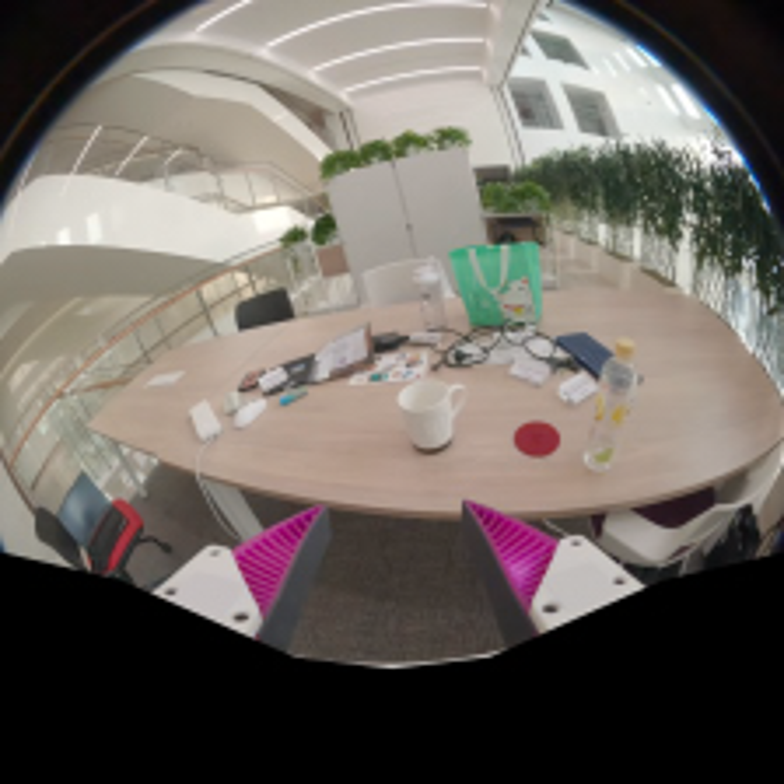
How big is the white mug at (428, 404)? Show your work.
True size ≈ 12.8 cm
Edge pixels: (428, 379), (428, 449)
Apparent size = 449 − 379 = 70 px
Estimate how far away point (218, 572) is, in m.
0.08
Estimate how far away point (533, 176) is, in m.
4.14
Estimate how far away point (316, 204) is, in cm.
589.9
